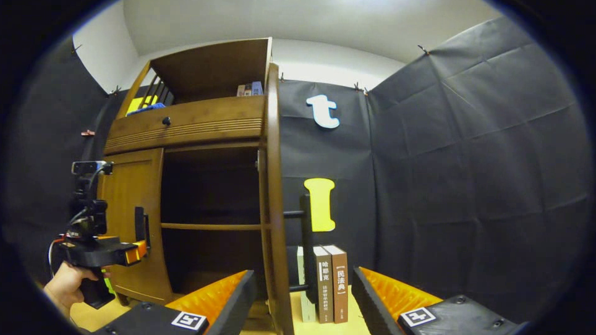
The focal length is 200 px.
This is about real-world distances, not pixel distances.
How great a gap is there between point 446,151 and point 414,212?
0.387m

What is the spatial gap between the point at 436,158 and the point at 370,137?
0.548m

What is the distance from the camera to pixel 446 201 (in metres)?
0.699

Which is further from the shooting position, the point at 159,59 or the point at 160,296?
the point at 159,59

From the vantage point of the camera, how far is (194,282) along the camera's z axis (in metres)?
0.580

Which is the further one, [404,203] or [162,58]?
[404,203]

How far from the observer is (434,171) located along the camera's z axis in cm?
78.9

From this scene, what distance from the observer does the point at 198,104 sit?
51.1 centimetres

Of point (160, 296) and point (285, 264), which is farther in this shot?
point (160, 296)

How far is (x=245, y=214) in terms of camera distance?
2.513ft

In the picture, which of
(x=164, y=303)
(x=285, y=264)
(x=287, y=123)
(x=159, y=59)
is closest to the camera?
(x=285, y=264)

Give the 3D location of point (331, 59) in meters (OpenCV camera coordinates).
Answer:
(0.396, -1.493, 2.038)

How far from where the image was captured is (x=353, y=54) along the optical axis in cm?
216.7

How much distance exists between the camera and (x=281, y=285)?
5.73 inches

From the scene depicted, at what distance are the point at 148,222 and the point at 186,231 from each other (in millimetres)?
381

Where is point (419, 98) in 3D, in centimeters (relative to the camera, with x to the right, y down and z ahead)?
(66.4, -44.8, 88.8)

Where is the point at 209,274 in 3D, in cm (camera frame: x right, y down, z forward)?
(-38.6, 51.3, 67.8)

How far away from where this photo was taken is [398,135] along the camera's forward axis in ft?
3.414

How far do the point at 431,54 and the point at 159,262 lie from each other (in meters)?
1.554

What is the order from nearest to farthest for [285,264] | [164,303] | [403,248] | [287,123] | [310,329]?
[285,264] < [164,303] < [310,329] < [403,248] < [287,123]

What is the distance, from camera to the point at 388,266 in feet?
3.049

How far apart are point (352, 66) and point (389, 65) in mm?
706

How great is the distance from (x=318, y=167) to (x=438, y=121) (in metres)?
0.724
